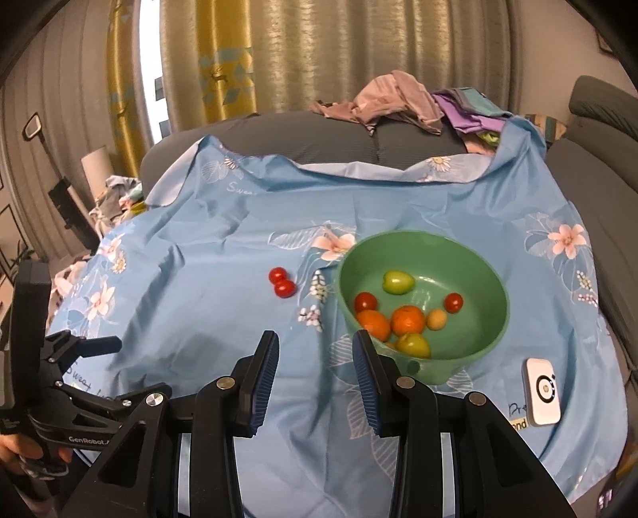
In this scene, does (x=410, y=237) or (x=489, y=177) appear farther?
(x=489, y=177)

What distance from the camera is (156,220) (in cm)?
52.0

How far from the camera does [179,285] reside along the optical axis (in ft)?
1.227

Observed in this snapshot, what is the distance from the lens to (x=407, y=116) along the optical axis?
553 mm

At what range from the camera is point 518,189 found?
47.5cm

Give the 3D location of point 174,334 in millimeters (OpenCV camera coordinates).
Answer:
(-204, 87, 301)

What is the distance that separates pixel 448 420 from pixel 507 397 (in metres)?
0.252

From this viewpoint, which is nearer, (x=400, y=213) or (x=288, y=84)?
(x=400, y=213)

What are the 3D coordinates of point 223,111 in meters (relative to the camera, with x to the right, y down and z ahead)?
(-0.415, -0.709, 0.848)

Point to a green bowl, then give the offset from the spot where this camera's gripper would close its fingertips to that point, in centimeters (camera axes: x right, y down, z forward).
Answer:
[495, 287], offset (21.5, -2.0, 11.4)

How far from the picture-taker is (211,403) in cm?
6.3

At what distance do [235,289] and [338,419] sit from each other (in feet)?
0.799

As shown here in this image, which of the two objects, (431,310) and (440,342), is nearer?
(440,342)

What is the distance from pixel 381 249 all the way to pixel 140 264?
17.20 inches

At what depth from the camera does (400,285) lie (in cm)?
32.4

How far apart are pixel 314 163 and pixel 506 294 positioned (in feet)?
1.818

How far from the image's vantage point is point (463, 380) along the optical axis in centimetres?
22.0

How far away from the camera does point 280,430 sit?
0.202m
